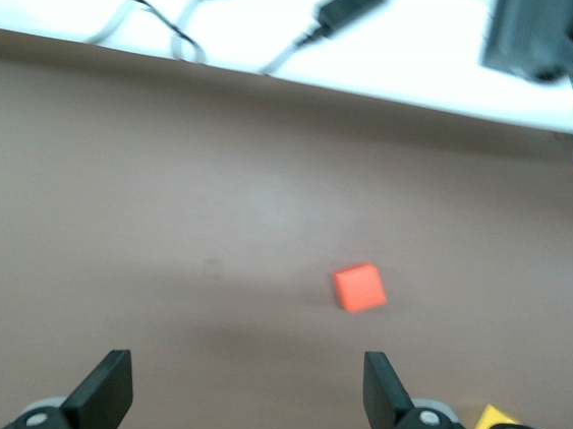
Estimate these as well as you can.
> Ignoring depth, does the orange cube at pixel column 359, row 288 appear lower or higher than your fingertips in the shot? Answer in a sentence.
In the shot, the orange cube at pixel column 359, row 288 appears higher than the fingertips.
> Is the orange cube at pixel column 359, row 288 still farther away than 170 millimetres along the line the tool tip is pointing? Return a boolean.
true
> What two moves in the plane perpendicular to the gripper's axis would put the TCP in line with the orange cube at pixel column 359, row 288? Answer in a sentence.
The gripper should go 119 millimetres to the right and 64 millimetres down.
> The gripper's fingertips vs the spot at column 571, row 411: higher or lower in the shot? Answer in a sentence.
In the shot, the gripper's fingertips appear higher than the spot at column 571, row 411.
